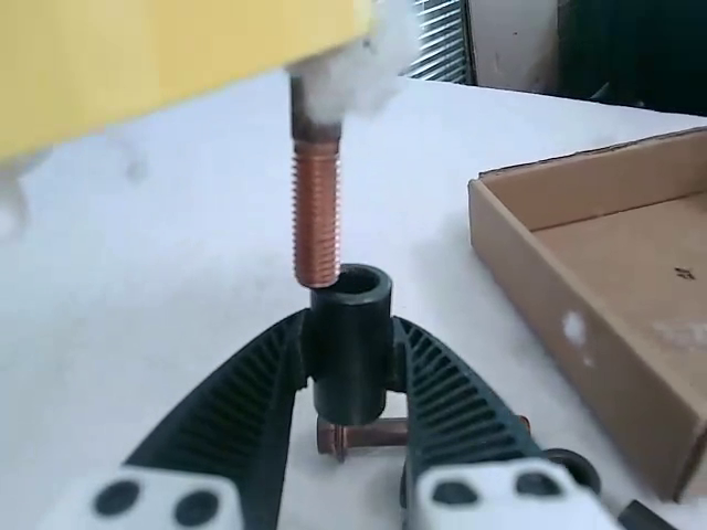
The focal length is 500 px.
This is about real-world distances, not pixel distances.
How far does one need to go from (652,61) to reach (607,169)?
1.185 ft

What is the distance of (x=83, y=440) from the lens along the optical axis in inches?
7.76

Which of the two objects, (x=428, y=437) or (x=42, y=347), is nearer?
(x=428, y=437)

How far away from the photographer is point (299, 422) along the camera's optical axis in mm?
193

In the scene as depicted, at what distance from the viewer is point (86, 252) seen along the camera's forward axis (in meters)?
0.316

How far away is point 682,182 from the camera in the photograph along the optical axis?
0.273 meters

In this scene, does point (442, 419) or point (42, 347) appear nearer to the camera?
point (442, 419)

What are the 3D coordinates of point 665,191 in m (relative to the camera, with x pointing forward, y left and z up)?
(0.274, -0.164, 0.041)

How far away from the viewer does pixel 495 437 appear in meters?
0.086

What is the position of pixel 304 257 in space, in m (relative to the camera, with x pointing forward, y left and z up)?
(0.104, 0.013, 0.002)

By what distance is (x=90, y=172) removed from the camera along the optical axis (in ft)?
1.381

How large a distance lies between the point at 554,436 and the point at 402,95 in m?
0.402

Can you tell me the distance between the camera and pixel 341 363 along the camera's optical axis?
0.124 metres

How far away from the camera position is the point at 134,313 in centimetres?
26.0

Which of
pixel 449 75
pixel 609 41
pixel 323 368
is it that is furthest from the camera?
pixel 449 75

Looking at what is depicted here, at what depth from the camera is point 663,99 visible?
543 millimetres

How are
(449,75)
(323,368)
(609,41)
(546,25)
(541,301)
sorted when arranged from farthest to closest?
(546,25) > (449,75) > (609,41) > (541,301) > (323,368)

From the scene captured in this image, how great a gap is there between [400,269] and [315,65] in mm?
187

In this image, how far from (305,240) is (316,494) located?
4.17 inches

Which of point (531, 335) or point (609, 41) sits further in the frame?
point (609, 41)

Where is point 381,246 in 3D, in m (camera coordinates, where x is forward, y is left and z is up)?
(0.286, -0.009, 0.011)

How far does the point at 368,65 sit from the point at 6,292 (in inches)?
11.61

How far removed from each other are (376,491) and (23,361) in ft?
0.603
